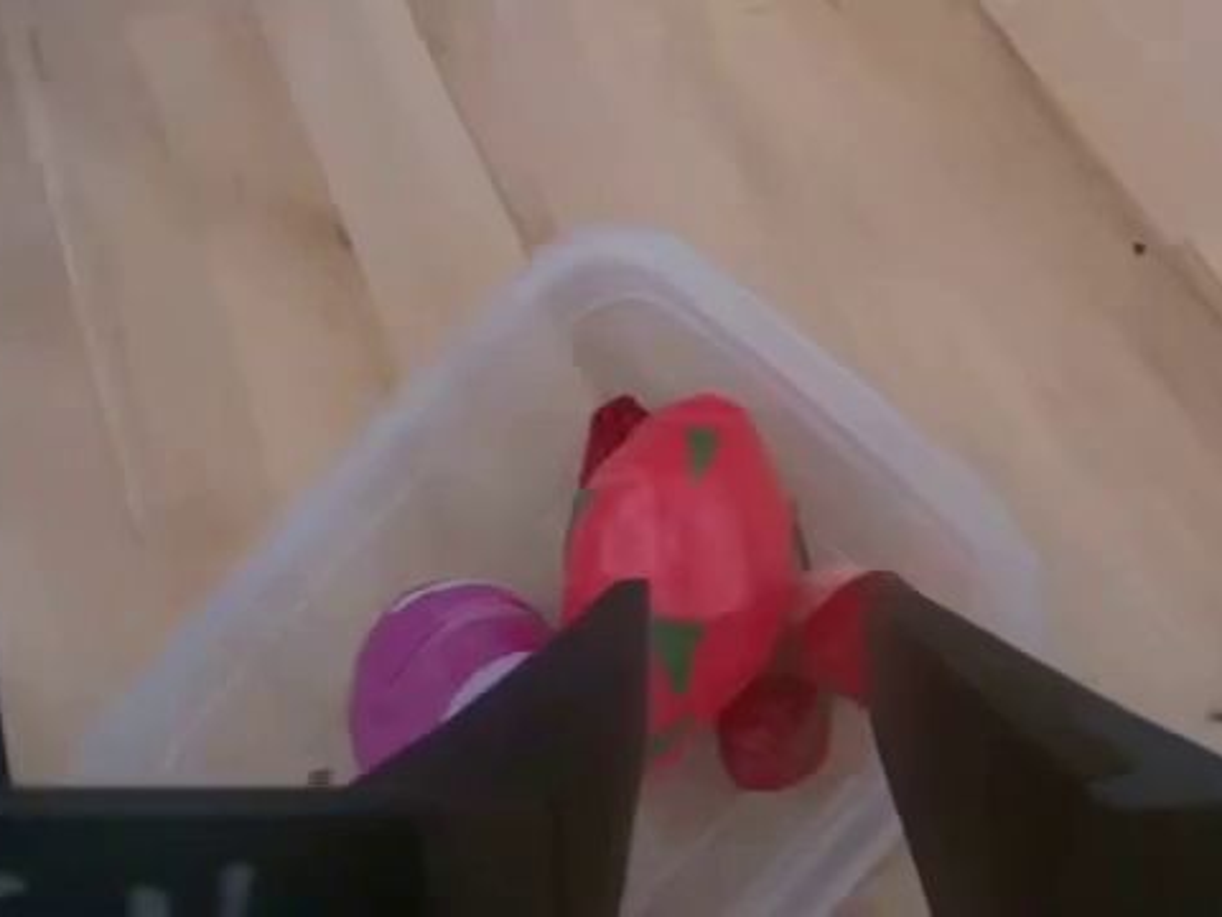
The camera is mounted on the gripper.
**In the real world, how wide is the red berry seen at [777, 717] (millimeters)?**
Around 24 mm

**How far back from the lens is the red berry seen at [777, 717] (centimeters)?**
Around 16.7 cm

